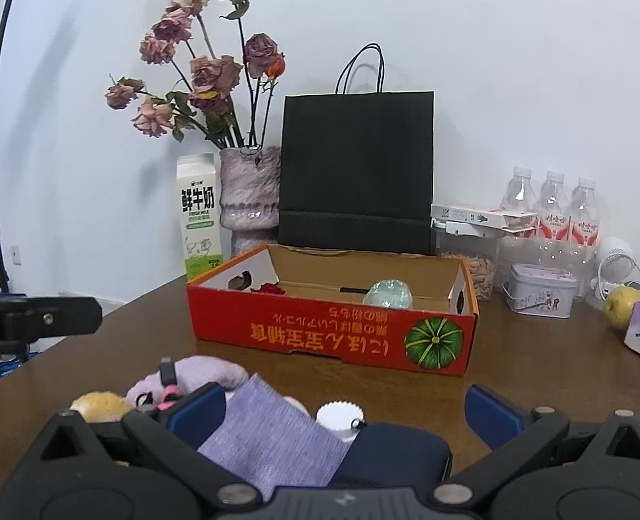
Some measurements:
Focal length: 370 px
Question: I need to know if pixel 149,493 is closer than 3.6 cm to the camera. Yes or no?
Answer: no

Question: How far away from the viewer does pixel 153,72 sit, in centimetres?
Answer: about 77.6 cm

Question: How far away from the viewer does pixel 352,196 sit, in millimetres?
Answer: about 580 mm

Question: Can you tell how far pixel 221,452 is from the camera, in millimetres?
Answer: about 194 mm

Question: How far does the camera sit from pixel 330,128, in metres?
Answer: about 0.570 m

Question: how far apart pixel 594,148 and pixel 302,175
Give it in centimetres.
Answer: about 53.6 cm

